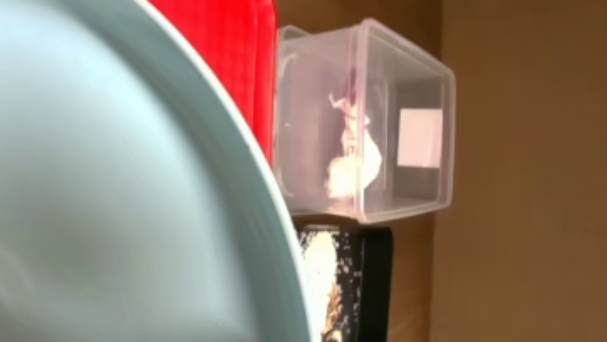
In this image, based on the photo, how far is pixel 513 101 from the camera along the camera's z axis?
97.1 centimetres

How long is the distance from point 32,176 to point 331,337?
0.580m

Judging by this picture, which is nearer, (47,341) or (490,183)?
(47,341)

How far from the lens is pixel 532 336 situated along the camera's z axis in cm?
93.4

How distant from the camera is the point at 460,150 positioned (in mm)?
1022

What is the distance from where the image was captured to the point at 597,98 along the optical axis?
897 mm

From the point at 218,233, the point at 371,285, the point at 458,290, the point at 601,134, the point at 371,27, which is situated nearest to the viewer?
the point at 218,233

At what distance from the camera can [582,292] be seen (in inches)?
35.30

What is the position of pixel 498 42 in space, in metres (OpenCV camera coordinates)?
(0.356, -0.233, 0.989)

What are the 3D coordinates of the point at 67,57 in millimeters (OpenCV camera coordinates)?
(-48, -23, 114)

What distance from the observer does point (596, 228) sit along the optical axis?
89.0cm

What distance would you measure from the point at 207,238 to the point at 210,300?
1.3 cm

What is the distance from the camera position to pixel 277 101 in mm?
529

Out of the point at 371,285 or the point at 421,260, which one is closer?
the point at 371,285

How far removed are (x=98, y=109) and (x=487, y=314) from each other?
3.225 ft

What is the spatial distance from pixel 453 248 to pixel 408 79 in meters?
0.415

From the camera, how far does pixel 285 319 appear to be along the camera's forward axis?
0.357ft

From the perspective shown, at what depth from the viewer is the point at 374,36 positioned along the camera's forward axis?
1.650 ft

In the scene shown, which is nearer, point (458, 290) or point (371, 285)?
point (371, 285)

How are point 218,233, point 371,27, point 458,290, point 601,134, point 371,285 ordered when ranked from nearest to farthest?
1. point 218,233
2. point 371,27
3. point 371,285
4. point 601,134
5. point 458,290

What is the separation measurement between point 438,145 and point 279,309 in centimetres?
66.1

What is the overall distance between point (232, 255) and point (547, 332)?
3.151 feet

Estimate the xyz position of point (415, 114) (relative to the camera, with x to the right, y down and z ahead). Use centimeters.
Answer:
(15.5, -7.7, 75.3)
